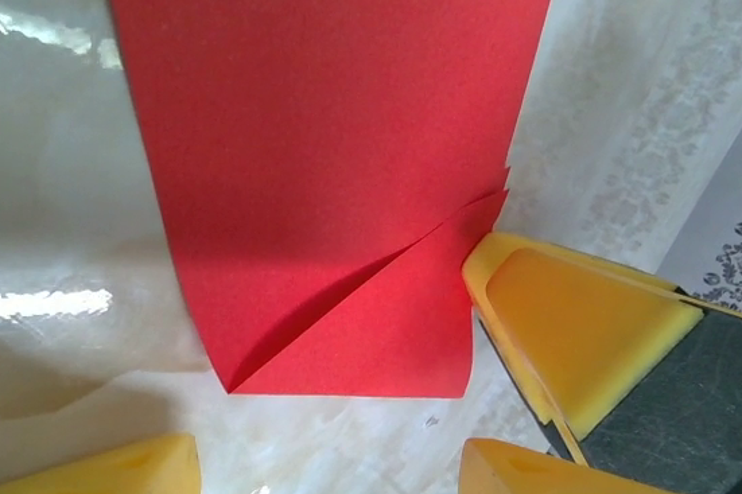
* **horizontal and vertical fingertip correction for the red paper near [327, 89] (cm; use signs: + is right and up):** [0, 6]
